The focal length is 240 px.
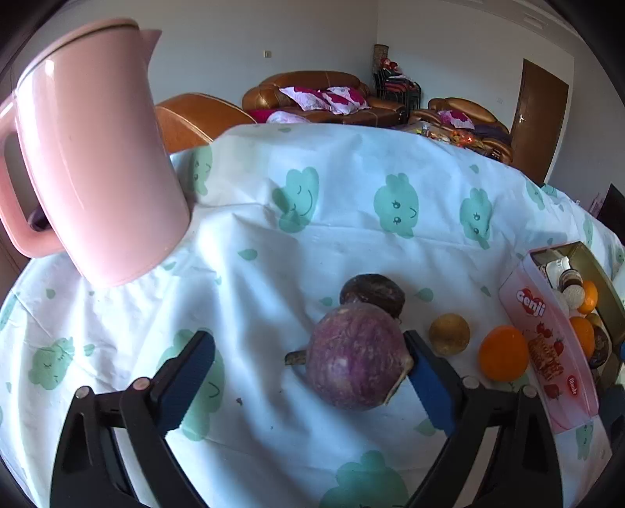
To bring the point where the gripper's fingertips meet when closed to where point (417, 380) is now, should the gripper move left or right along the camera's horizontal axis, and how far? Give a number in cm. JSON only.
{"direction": "right", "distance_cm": 4.6}

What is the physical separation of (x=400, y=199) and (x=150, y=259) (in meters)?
0.234

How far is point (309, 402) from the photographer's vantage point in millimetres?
109

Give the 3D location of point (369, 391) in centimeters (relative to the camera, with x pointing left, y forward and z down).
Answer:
(-2.5, 8.1, 4.8)

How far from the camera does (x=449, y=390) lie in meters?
0.060

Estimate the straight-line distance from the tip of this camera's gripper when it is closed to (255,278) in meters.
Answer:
0.047

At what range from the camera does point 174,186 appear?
0.192 metres

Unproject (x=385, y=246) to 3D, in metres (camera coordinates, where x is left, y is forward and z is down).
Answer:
(-0.066, 0.190, -0.017)

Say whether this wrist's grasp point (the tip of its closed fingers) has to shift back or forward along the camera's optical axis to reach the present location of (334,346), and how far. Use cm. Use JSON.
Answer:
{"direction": "back", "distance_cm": 4.6}

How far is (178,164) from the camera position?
23.7 cm

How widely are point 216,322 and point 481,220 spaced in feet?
0.851

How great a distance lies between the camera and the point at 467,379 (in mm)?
63

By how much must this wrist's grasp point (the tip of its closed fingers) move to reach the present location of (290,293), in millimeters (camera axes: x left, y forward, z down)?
(10, 20, -18)

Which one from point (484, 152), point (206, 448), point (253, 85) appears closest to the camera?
point (206, 448)

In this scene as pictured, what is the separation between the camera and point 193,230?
0.676ft

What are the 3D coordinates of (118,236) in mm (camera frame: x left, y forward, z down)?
(149, 147, -25)

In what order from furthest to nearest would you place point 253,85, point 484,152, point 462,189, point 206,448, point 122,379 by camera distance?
point 253,85 → point 484,152 → point 462,189 → point 122,379 → point 206,448

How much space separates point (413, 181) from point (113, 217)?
267mm

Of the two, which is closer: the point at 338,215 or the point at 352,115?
the point at 338,215

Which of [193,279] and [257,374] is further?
[193,279]

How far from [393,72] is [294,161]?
13.618 feet

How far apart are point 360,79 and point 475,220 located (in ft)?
13.476

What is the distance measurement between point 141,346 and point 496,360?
0.733 feet

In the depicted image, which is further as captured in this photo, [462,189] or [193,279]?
[462,189]

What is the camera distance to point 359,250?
18.6 cm

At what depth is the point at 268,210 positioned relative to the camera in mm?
203

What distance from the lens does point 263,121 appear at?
1066 millimetres
